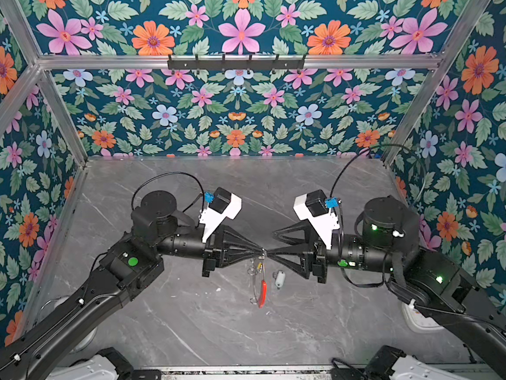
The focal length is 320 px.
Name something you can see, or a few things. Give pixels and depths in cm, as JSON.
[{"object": "aluminium frame horizontal bar back", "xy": [426, 62], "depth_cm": 95.3}]
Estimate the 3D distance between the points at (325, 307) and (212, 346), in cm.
32.6
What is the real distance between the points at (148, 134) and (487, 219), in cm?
105.8
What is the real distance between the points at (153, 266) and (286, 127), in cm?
81.7
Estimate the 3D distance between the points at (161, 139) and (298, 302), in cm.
73.3
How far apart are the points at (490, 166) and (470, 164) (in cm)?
6.4
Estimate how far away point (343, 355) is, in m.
0.802
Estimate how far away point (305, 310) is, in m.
0.876
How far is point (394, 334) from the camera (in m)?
0.836
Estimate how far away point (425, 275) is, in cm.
44.3
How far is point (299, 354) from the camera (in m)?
0.807
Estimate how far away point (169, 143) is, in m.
1.215
